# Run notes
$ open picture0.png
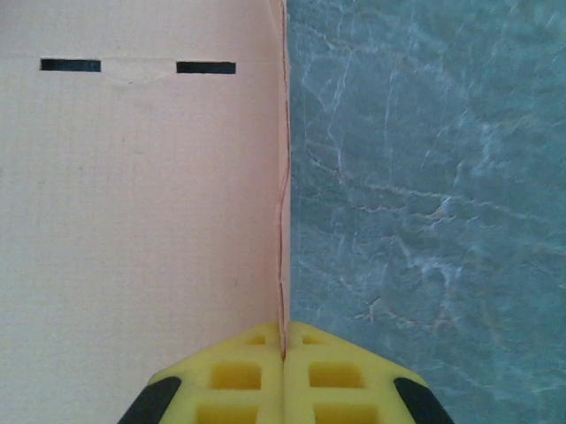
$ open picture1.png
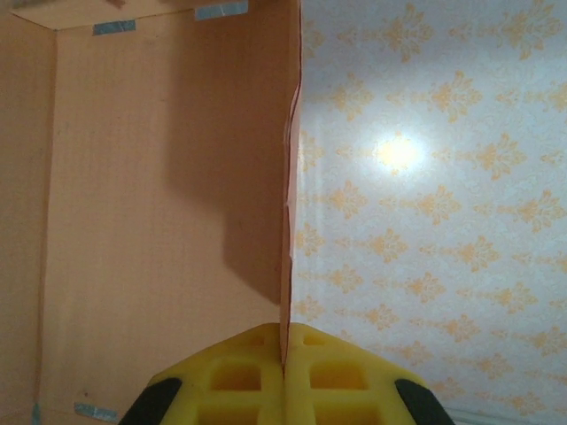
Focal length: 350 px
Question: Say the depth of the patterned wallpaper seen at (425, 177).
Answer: around 45.8 cm

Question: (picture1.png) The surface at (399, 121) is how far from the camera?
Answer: around 43.6 cm

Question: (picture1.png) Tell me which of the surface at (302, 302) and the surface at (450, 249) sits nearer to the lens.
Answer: the surface at (450, 249)

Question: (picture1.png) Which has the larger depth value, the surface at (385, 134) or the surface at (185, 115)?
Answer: the surface at (385, 134)

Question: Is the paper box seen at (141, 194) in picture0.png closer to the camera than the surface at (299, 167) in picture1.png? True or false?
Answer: true

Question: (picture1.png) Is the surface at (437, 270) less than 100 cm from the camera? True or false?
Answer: true

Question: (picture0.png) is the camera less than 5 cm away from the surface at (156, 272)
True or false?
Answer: false

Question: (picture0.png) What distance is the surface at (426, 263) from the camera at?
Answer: around 15.1 cm

